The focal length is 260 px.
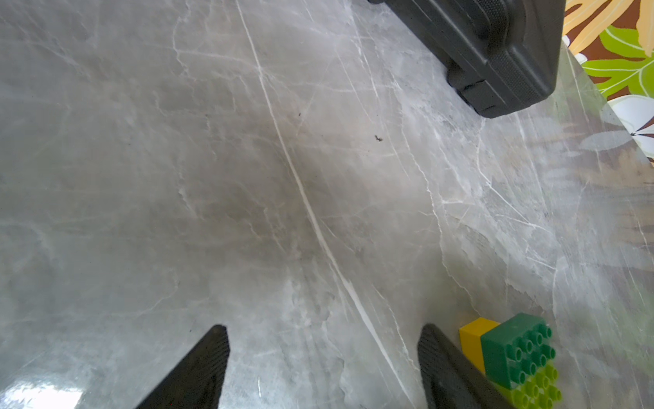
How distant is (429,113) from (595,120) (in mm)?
398

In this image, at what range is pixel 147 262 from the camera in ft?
0.442

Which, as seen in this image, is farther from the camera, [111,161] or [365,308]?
[365,308]

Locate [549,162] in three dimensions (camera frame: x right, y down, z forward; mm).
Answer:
(289, -52, 345)

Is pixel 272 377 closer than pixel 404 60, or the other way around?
pixel 272 377

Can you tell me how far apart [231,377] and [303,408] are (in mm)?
51

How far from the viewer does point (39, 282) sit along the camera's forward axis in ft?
0.380

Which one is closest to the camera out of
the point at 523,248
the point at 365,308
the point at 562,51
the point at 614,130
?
the point at 365,308

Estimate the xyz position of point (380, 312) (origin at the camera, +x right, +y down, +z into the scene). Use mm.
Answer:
(40, 75, 201)

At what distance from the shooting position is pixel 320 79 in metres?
0.192

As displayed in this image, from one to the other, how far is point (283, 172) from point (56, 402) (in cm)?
14.5

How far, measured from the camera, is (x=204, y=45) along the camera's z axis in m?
0.155

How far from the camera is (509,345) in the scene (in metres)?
0.208

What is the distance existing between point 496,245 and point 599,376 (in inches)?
10.15

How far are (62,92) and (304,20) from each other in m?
0.150

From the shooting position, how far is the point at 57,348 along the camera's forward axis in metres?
0.117

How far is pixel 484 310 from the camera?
0.258 metres

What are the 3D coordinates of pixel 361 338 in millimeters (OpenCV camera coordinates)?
(24, 88, 191)

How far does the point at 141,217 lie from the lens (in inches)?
5.30

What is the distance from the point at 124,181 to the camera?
0.435ft

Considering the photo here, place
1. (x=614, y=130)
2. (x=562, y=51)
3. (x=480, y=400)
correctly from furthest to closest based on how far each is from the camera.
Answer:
1. (x=614, y=130)
2. (x=562, y=51)
3. (x=480, y=400)

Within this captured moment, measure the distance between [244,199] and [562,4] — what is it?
34.1 centimetres

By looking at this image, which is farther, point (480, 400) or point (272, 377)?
point (272, 377)
